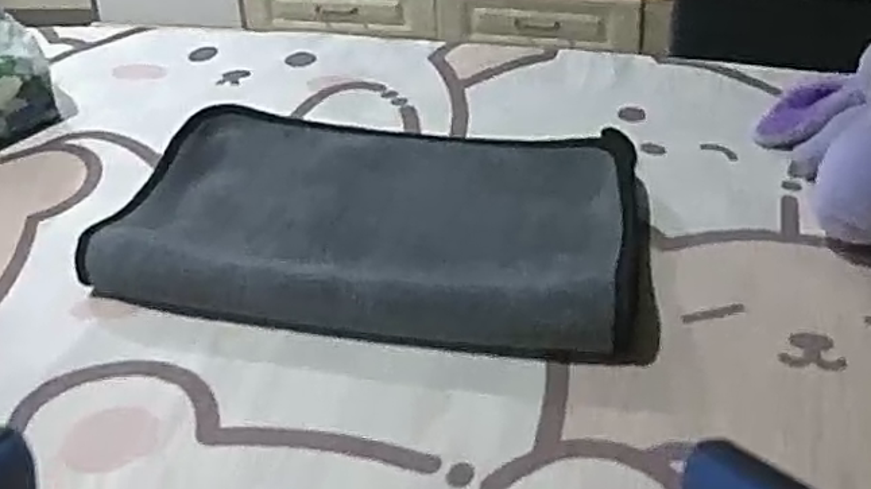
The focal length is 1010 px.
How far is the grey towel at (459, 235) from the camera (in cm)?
57.5
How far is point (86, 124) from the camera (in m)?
0.722
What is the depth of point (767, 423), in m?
0.430
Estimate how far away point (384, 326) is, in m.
0.499
